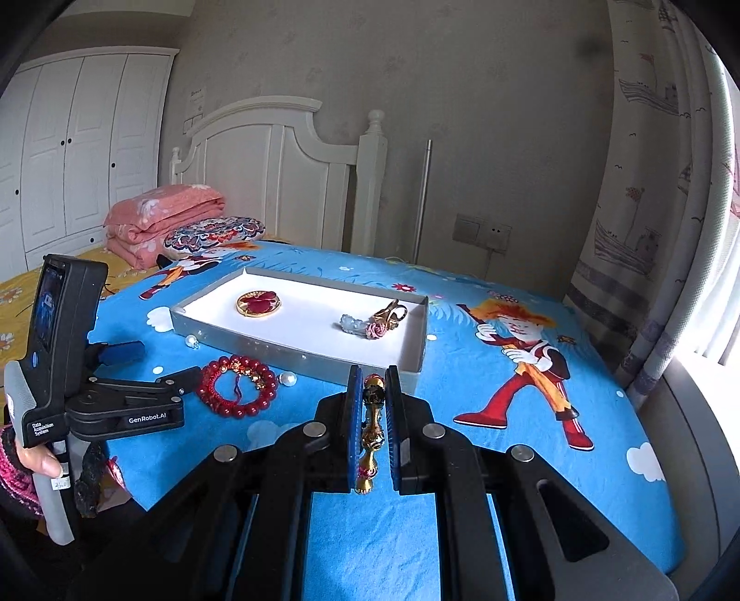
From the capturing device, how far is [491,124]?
0.696 meters

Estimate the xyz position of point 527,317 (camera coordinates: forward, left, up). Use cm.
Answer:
(44.5, -26.8, -2.1)

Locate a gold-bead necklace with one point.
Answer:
(371,430)

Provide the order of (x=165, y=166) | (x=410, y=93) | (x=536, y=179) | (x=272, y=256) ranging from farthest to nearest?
(x=165, y=166) → (x=410, y=93) → (x=536, y=179) → (x=272, y=256)

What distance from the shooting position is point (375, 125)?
806 millimetres

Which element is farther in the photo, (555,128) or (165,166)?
(165,166)

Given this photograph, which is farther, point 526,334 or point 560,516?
point 526,334

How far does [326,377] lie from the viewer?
0.863ft

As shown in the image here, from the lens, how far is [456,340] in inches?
14.10

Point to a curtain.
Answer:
(648, 231)

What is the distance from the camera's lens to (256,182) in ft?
3.671

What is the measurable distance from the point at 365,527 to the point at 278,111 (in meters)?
1.299

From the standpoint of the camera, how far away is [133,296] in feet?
1.201

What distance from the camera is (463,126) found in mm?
738

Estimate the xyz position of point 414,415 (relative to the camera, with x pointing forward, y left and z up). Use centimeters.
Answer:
(8.2, -1.3, -3.3)

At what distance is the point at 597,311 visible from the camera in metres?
0.451

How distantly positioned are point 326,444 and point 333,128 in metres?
1.126

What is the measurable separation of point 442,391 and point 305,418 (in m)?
0.134

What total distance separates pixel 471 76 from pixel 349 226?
69.8 centimetres
